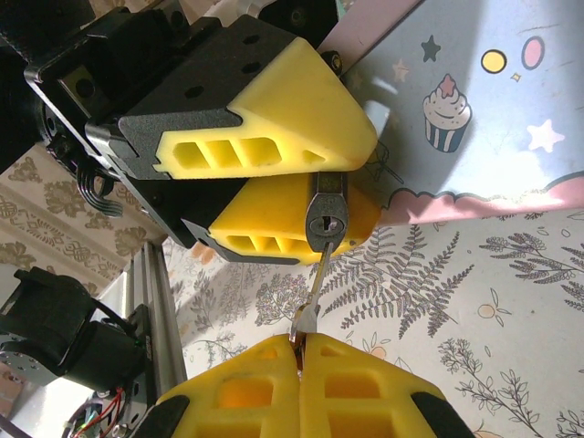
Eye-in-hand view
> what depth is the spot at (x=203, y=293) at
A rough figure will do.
The depth of the spot at (x=203, y=293) is 409 millimeters.
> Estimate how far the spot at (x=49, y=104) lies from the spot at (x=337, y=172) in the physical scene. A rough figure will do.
The vector from the spot at (x=337, y=172) to the spot at (x=49, y=104) has a length of 97 millimeters.
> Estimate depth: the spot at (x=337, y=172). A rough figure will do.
The spot at (x=337, y=172) lies at roughly 102 millimeters from the camera.
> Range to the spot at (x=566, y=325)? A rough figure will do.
The camera is separated from the spot at (x=566, y=325) by 161 millimeters.
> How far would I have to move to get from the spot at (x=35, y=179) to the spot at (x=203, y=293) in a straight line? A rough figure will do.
The spot at (x=35, y=179) and the spot at (x=203, y=293) are 402 millimeters apart.
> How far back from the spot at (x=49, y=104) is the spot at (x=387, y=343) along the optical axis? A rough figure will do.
Compared with the spot at (x=49, y=104), the spot at (x=387, y=343) is farther from the lens by 100 millimeters.
